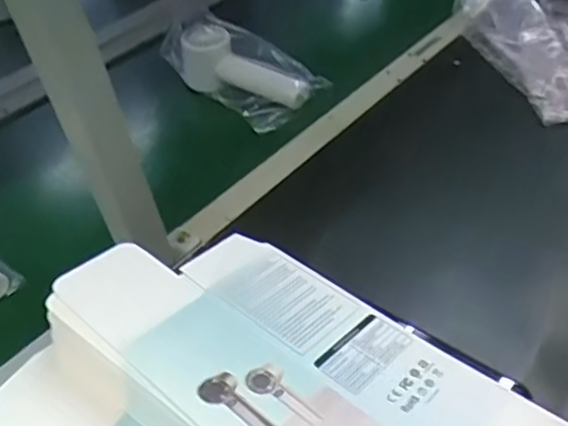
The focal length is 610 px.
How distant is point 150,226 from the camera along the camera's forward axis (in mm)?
473

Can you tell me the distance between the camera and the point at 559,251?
2.593ft

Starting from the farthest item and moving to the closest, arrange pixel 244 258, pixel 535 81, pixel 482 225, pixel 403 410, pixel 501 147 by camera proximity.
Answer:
pixel 482 225
pixel 501 147
pixel 535 81
pixel 244 258
pixel 403 410

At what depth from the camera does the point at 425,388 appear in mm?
299

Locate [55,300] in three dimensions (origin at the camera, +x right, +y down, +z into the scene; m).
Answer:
(-0.129, 0.050, 0.349)

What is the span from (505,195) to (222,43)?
0.38 metres

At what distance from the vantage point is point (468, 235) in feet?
2.67

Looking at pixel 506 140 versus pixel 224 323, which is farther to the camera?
pixel 506 140

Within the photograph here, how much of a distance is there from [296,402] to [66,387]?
5.78 inches

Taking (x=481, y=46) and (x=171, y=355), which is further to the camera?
(x=481, y=46)

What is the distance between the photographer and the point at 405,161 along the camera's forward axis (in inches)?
31.17

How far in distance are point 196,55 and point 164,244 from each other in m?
0.30

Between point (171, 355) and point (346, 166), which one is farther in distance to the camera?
point (346, 166)

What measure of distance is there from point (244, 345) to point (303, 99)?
0.39 meters

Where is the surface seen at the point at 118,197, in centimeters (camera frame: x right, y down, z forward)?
(-12.1, -1.1, 45.0)

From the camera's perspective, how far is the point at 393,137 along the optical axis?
2.588 feet

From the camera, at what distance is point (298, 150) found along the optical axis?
2.392 ft

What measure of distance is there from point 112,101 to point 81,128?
29 mm

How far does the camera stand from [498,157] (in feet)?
2.36

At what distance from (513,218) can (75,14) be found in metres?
0.59

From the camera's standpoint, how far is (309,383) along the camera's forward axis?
30.1cm

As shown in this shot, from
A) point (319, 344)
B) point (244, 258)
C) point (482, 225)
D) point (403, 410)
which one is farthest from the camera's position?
point (482, 225)

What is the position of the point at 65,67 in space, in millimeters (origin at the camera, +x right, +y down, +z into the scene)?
(-135, -90, 380)
